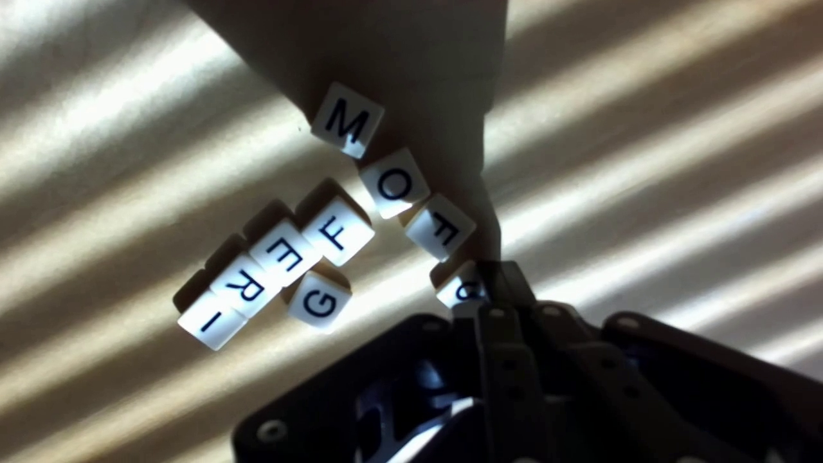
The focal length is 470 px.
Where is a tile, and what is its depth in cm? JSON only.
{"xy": [393, 179], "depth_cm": 15.7}
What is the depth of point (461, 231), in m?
0.166
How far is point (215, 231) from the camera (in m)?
0.163
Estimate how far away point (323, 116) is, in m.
0.148
